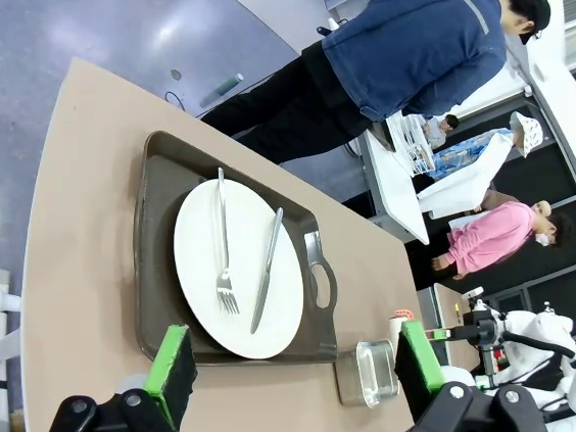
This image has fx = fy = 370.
The photo places pixel 475,105 at a depth of 4.37 m.
The photo places pixel 212,134 at a depth of 0.58 m.
The photo places pixel 544,280 at a depth of 3.46 m.
